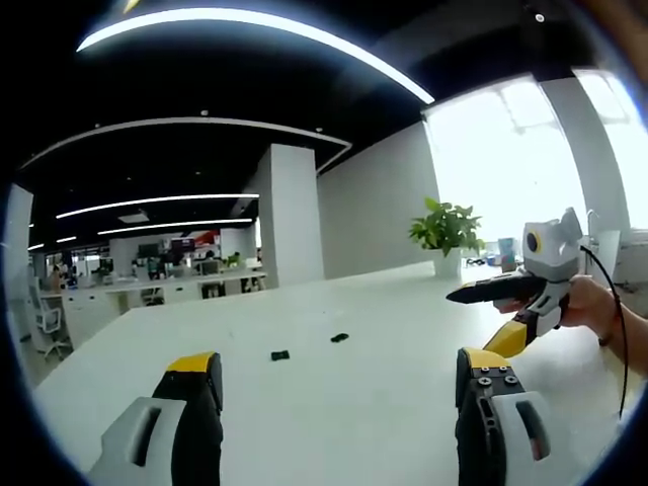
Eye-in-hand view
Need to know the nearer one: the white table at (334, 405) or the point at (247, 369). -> the white table at (334, 405)
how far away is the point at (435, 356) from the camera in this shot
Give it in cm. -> 25.3 centimeters
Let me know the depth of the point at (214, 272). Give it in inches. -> 141.1 inches
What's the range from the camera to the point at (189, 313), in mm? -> 588 millimeters
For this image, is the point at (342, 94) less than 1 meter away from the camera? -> no
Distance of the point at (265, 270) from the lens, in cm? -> 294.2 centimeters
